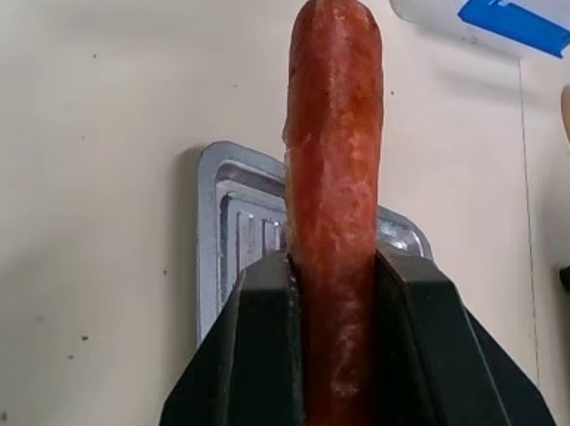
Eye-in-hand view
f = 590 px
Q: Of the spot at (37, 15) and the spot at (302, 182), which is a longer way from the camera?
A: spot at (37, 15)
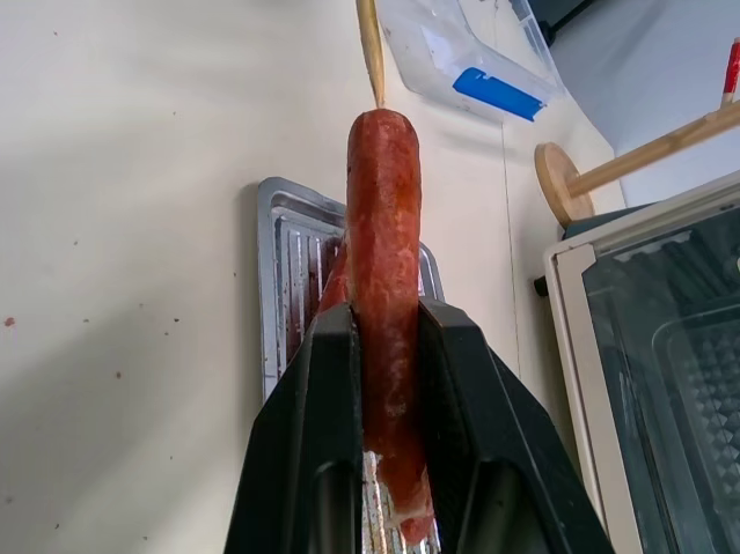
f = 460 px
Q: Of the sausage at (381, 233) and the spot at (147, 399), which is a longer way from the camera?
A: spot at (147, 399)
